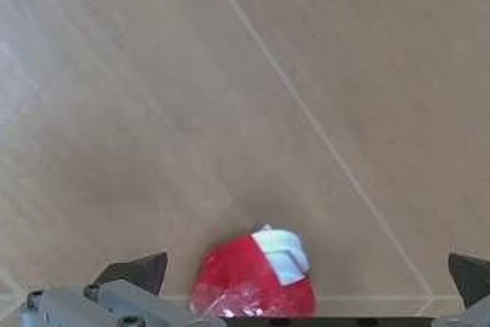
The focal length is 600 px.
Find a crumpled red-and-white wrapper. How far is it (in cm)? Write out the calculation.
Position in the image: (254, 278)
Endpoints: (198, 272), (308, 270)
Size in pixels = √((308 - 198)² + (272 - 270)²) = 110 px
Physical size ≈ 4.6 cm
Distance = focal length × physical size / size in pixels = 600 × 4.6 / 110 = 25.1 cm
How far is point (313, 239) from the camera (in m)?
0.29
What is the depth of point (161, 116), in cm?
25.8
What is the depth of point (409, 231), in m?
0.32
